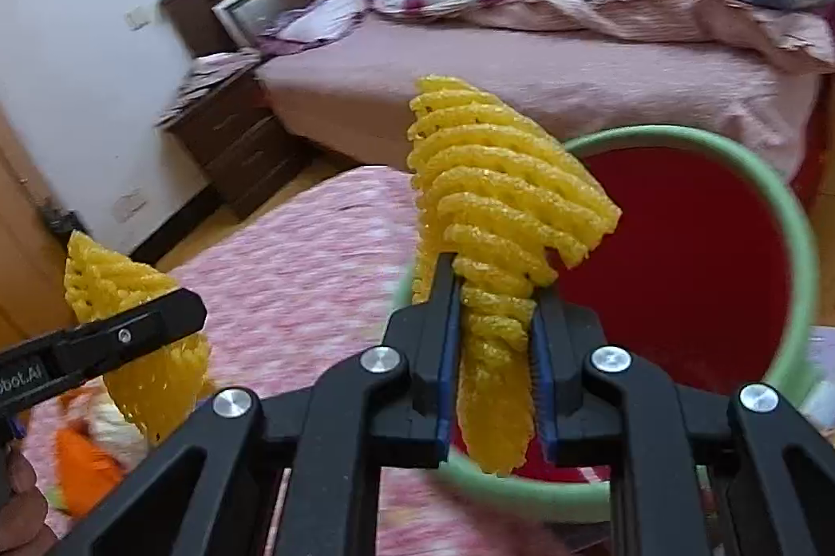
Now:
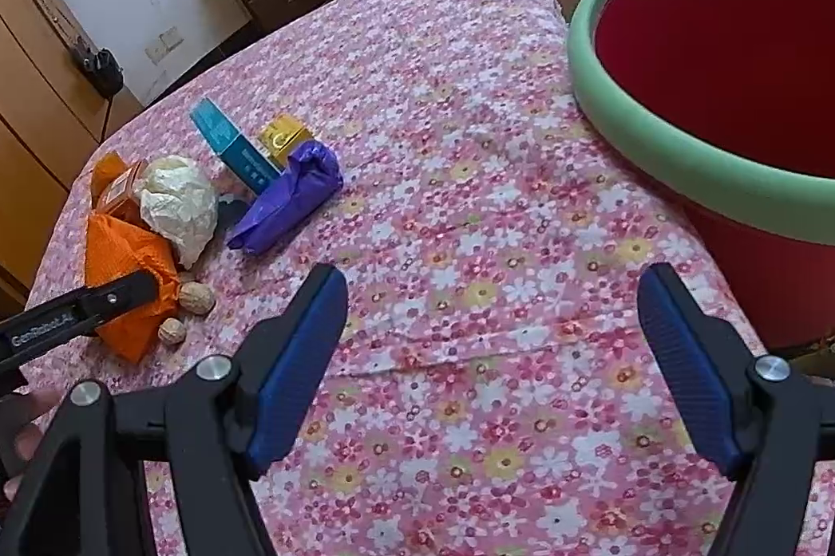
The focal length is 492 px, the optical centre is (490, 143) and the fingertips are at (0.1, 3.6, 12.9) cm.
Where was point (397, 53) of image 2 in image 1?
[280, 304]
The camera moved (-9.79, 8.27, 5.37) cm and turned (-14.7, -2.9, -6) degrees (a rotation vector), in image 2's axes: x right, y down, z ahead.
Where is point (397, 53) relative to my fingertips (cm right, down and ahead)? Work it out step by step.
In image 1: (280, 304)
Lens distortion: too large to triangulate
Depth by eye ≈ 34.3 cm
Right of the camera ≈ -6.6 cm
Down from the camera ≈ -6.5 cm
From the fingertips = (right, down, depth) - fingertips = (-6.6, -6.5, 34.3) - (0.1, 3.6, 12.9) = (-6.7, -10.1, 21.4) cm
Between the fingers? no
